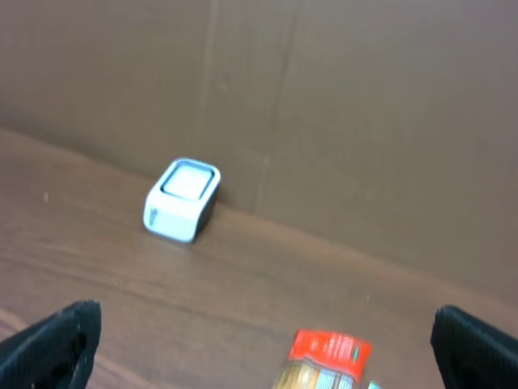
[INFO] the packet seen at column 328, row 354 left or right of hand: Right
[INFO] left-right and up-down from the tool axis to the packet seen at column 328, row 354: Right by 6 cm, down by 23 cm
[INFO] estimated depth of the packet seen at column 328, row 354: 37 cm
